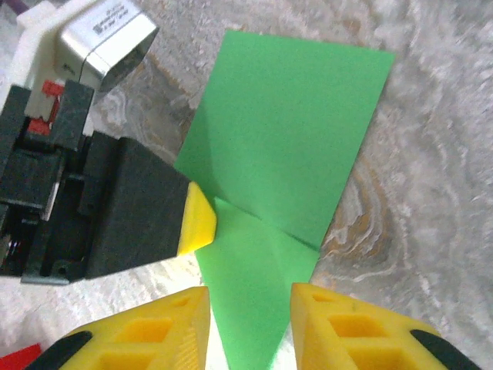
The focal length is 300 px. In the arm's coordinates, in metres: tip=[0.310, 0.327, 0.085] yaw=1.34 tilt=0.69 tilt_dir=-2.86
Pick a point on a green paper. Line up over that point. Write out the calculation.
Green paper: pixel (243, 327)
Going straight down, the gripper lands at: (298, 271)
Error right in the image ≈ -0.032 m
Error up in the image ≈ -0.031 m
Image right, in the arm's axes = (cos(yaw), sin(yaw)) = (cos(1.34), sin(1.34)) = (0.229, 0.973)
Image up, in the arm's axes = (-sin(yaw), cos(yaw)) = (-0.973, 0.229)
Move = error right × image right + error up × image up = -0.032 × (0.229, 0.973) + (-0.031) × (-0.973, 0.229) = (0.023, -0.038) m
Target = tip + move = (0.310, 0.327) + (0.023, -0.038) = (0.333, 0.289) m
Distance to move = √(0.023² + (-0.038)²) = 0.044 m
Lined up before moving (within 0.02 m)? 0.044 ≥ 0.02, so no
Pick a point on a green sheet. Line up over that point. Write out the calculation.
Green sheet: pixel (283, 116)
Going straight down, the gripper lands at: (298, 271)
Error right in the image ≈ -0.005 m
Error up in the image ≈ 0.082 m
Image right, in the arm's axes = (cos(yaw), sin(yaw)) = (cos(1.34), sin(1.34)) = (0.229, 0.973)
Image up, in the arm's axes = (-sin(yaw), cos(yaw)) = (-0.973, 0.229)
Move = error right × image right + error up × image up = -0.005 × (0.229, 0.973) + 0.082 × (-0.973, 0.229) = (-0.081, 0.014) m
Target = tip + move = (0.310, 0.327) + (-0.081, 0.014) = (0.229, 0.341) m
Distance to move = √((-0.081)² + 0.014²) = 0.082 m
Lined up before moving (within 0.02 m)? 0.082 ≥ 0.02, so no
